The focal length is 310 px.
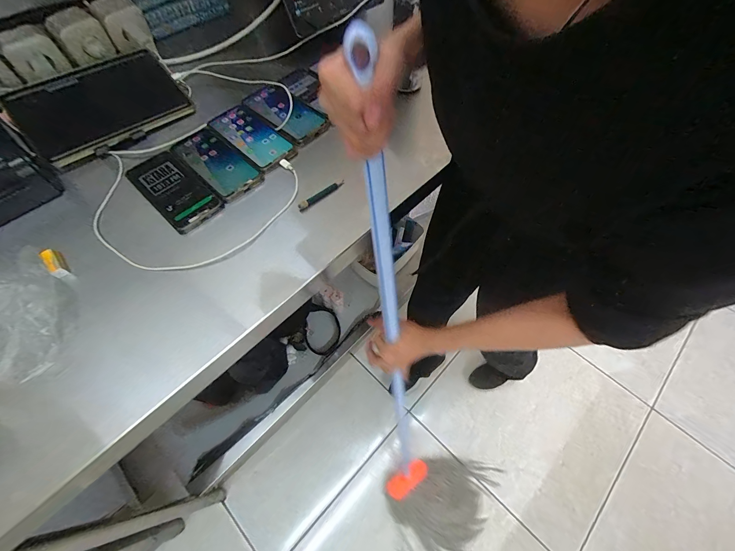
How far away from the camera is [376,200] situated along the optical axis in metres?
0.323

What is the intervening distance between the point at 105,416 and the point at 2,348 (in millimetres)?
144

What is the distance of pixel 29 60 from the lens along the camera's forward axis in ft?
1.810

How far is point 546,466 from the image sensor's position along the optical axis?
1027 millimetres

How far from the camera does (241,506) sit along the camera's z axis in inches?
38.01

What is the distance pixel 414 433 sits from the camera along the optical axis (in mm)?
1062

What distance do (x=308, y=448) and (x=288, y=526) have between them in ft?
0.694

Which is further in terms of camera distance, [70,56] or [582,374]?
[582,374]

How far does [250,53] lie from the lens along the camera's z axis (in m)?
0.703

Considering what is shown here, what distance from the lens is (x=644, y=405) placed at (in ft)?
3.680

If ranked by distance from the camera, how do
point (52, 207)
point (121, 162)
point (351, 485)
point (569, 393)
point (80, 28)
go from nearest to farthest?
point (52, 207), point (121, 162), point (80, 28), point (351, 485), point (569, 393)

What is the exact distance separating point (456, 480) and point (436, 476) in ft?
0.206

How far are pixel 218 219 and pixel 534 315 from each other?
0.454 metres

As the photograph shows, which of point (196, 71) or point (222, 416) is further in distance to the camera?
point (222, 416)

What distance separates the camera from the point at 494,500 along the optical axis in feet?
3.197

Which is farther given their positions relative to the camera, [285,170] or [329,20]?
[329,20]

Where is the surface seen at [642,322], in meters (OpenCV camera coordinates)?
(0.213, 0.036, 0.241)

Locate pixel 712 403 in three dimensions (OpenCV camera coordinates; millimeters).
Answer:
(1227, 456, 1109)

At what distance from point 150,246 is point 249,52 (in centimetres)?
48.4

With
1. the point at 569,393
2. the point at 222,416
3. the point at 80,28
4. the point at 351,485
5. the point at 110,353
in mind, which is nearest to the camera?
the point at 110,353

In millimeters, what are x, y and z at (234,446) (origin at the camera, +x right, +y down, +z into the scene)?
(-377, 488, 887)

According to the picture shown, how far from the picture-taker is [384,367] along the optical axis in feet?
1.733

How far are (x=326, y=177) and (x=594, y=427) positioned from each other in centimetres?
125.2
